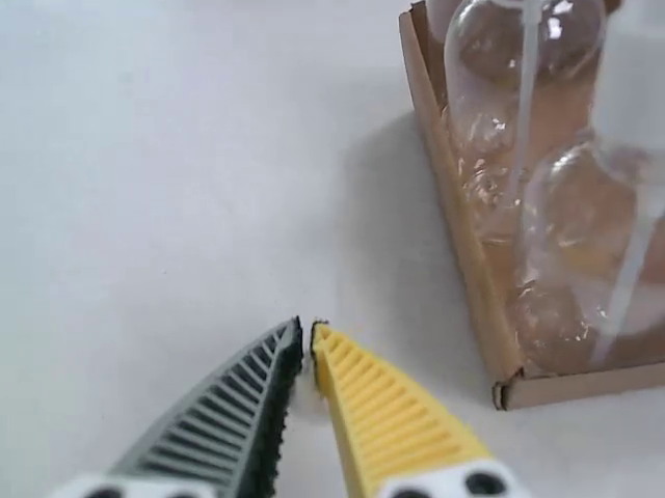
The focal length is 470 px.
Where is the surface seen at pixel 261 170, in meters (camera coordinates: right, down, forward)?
(-0.037, -0.040, 0.237)

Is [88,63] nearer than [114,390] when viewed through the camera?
No

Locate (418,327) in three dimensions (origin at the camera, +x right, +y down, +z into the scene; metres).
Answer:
(0.032, 0.029, 0.178)

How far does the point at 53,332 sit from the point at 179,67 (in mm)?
174

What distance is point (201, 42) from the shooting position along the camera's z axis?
1.000 feet

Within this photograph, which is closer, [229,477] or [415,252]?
[229,477]

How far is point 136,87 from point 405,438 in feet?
0.946

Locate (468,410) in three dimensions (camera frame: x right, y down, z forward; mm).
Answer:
(45, 54, 160)

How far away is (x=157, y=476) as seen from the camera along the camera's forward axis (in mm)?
80

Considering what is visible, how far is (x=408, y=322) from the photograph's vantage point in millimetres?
179

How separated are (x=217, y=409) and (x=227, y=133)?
18.9 centimetres

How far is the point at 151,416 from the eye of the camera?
0.191 meters

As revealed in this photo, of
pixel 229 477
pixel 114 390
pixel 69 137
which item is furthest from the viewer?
pixel 69 137

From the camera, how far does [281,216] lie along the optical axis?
220 mm

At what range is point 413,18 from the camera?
0.194 m

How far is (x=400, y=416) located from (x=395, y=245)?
0.345 feet

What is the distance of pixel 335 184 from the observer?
0.220m

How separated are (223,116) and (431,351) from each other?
0.175 m

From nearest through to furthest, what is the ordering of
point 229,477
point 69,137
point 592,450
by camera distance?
point 229,477 → point 592,450 → point 69,137

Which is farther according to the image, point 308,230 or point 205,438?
point 308,230

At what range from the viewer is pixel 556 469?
0.144 meters

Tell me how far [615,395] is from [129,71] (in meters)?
0.323

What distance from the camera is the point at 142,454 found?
84 millimetres
